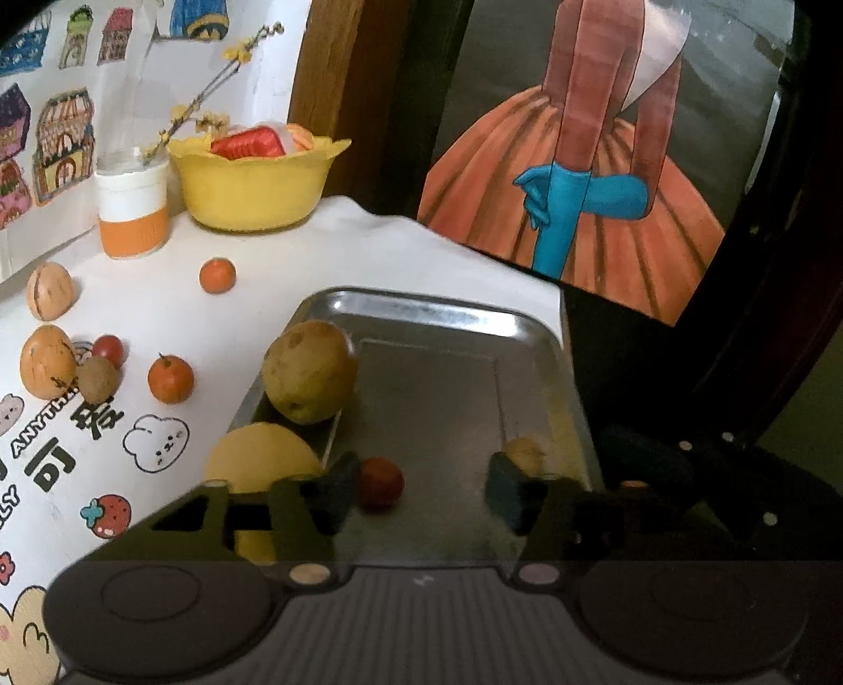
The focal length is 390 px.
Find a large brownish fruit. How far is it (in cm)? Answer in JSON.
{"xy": [310, 371], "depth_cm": 18.7}
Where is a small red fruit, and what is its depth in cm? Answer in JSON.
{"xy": [380, 482], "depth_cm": 17.5}
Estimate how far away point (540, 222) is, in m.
0.670
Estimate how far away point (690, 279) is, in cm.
64.8
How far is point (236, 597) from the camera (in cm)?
4.8
